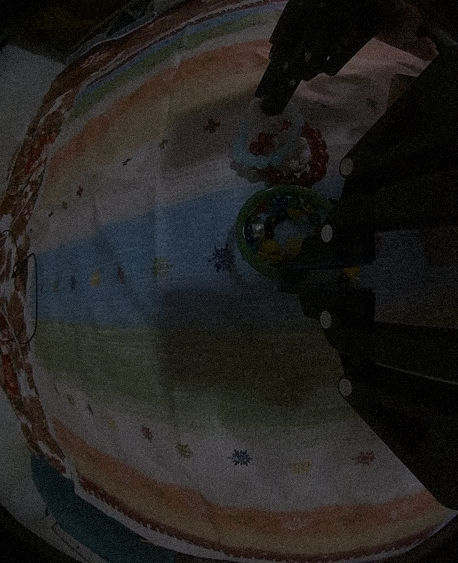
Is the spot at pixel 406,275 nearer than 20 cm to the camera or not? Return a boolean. true
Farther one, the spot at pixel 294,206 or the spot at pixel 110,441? the spot at pixel 110,441
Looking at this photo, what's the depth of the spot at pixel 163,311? 18.8 cm
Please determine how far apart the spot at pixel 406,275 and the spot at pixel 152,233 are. 22.2 cm
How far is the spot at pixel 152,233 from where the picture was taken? 19.6 cm
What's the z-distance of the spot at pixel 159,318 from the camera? 18.9 cm
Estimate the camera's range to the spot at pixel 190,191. 18.6 cm
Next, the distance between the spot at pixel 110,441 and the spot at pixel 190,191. 34.8 cm
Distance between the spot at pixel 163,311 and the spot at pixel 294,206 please 14.1 cm
